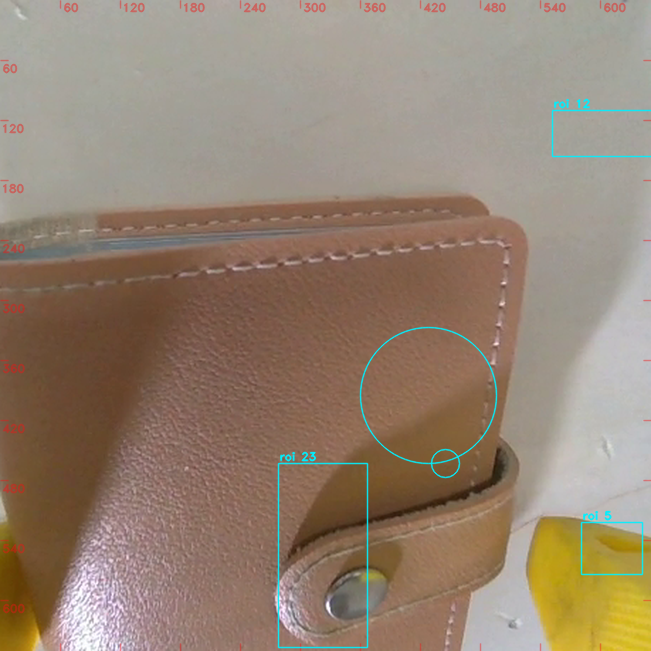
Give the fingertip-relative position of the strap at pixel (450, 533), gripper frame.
1.0 inches right; 0.3 inches up; 0.1 inches back.
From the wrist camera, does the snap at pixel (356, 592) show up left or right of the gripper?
Right.
